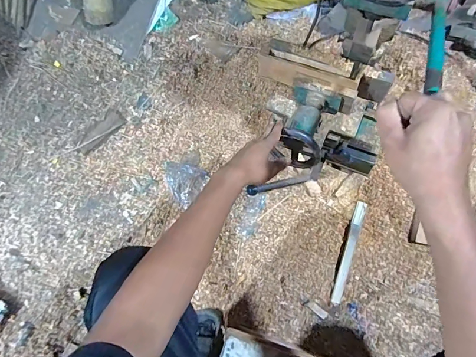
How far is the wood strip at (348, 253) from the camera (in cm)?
83.8
